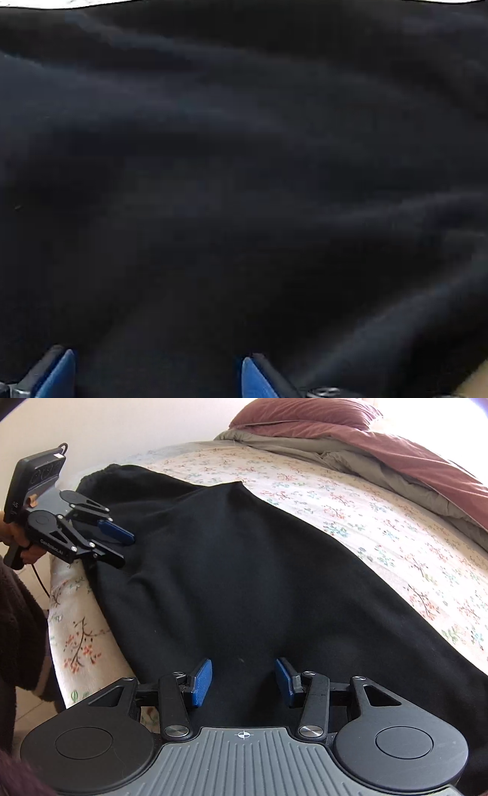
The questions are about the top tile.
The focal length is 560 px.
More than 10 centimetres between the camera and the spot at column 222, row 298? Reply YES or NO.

YES

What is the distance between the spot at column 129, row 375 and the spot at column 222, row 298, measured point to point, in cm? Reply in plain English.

About 4.1 centimetres, straight-line.

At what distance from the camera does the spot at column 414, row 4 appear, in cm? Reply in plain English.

I'd estimate 38.0 centimetres.

